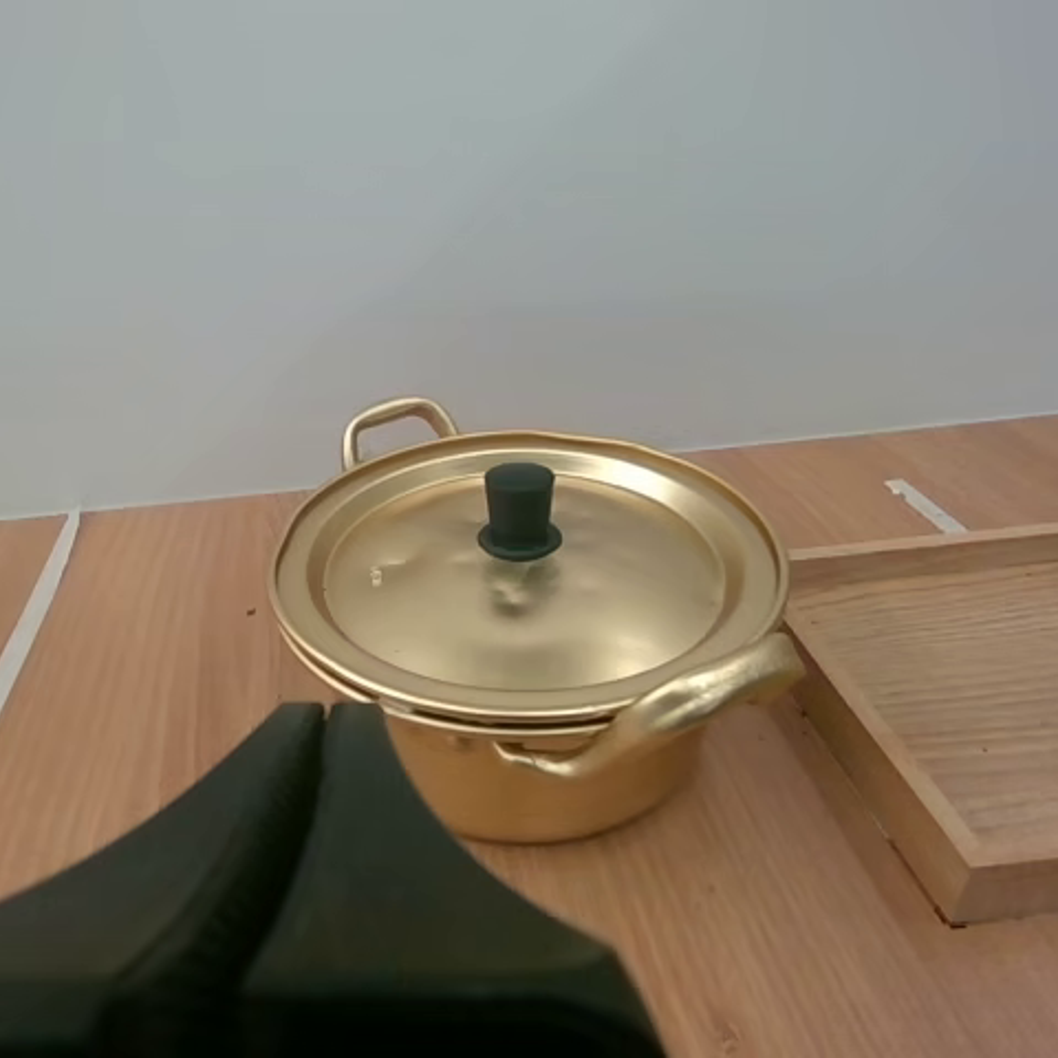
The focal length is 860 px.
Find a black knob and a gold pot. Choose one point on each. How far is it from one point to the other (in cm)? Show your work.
Black knob: at (521, 534), depth ≈ 27.5 cm
Gold pot: at (545, 600), depth ≈ 26.0 cm
Difference across the image ≈ 2.1 cm
Depth difference = 27.5 - 26.0 = 1.5 cm
Straight-line distance = sqrt(difference across the image^2 + depth difference^2) = sqrt(2.1^2 + 1.5^2) = 2.6 cm
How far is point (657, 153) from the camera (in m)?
0.419
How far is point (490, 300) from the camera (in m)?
0.450
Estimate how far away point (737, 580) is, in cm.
27.1
